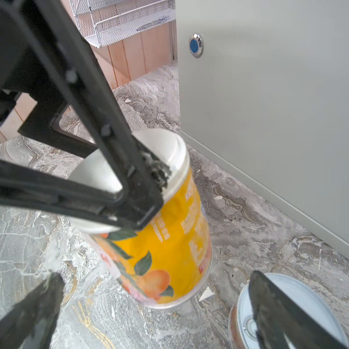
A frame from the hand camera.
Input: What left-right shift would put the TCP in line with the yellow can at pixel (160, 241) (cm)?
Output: 0.4 centimeters right, more or less.
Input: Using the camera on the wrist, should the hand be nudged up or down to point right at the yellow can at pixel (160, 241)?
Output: Move up in the image.
